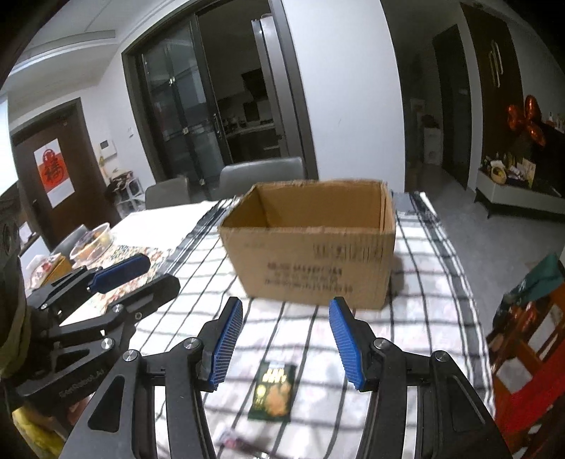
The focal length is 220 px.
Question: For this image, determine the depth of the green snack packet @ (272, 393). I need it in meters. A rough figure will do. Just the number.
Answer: 0.22

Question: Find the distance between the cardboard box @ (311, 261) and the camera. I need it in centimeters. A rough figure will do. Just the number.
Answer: 27

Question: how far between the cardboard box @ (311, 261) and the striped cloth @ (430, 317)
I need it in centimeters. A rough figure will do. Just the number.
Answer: 21

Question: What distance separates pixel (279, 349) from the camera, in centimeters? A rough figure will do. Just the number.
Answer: 29

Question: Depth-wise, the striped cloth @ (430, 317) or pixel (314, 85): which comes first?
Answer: striped cloth @ (430, 317)

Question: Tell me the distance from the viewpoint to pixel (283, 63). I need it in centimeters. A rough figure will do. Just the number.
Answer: 106

